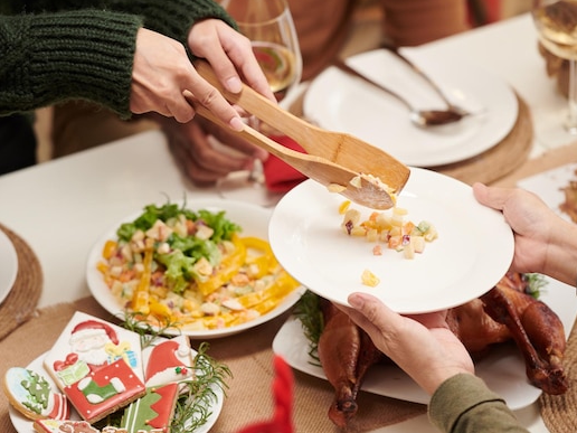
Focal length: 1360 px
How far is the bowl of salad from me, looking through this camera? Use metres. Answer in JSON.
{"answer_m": 1.46}
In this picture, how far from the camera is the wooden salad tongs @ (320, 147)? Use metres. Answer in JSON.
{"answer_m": 1.39}
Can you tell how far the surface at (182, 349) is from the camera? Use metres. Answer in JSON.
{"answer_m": 1.35}
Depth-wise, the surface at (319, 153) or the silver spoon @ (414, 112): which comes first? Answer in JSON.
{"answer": "surface at (319, 153)"}
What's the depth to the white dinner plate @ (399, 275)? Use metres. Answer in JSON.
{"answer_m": 1.32}
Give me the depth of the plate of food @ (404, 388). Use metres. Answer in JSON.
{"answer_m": 1.34}
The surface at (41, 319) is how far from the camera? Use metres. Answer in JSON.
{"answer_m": 1.48}
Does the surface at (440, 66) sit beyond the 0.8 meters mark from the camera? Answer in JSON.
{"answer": true}
